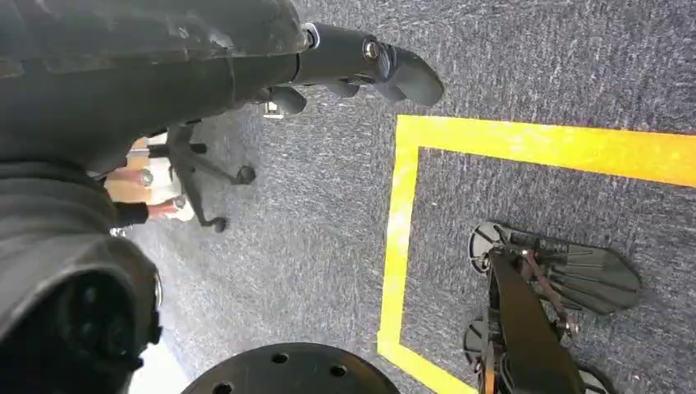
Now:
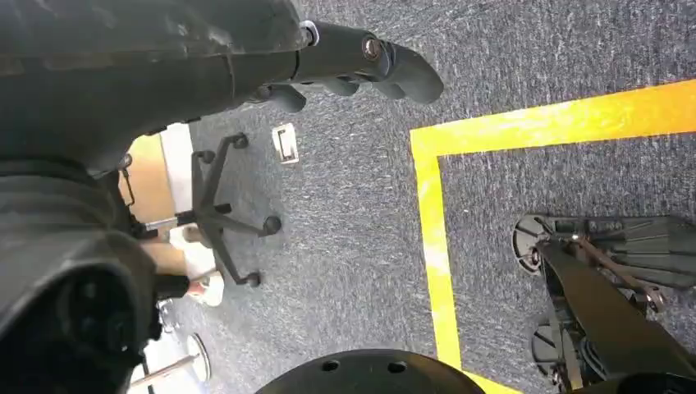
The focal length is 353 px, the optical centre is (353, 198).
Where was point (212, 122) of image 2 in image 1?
hidden
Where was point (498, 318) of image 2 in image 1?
[441, 306]
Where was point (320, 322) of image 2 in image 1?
[277, 276]
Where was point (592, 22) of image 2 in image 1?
[591, 54]
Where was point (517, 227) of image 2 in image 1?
[476, 230]
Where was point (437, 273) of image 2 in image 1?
[395, 256]
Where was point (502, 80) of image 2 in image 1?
[496, 88]
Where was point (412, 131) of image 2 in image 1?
[400, 117]
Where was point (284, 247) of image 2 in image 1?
[254, 199]
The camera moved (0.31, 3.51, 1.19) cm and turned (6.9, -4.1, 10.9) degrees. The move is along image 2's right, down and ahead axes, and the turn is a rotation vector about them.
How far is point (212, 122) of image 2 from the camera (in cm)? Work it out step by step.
Match in image 1: hidden, so can't triangulate
Estimated depth ≈ 139.2 cm
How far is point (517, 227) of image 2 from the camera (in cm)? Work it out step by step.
Match in image 1: (476, 230)
Lens distortion: small
Without the rotation = (476, 230) rotated by (-6.9, 4.1, -10.9) degrees = (515, 247)
Disparity in y = 247 - 227 = 20 px
Pixels from centre = 247 - 198 = 49 px
Depth = (focal length · move down - pixels from centre · move ahead) / disparity = (353 · 3.51 - 49 · 1.19) / 20 = (1239.03 - 58.31) / 20 = 1180.72 / 20 = 59.0 cm
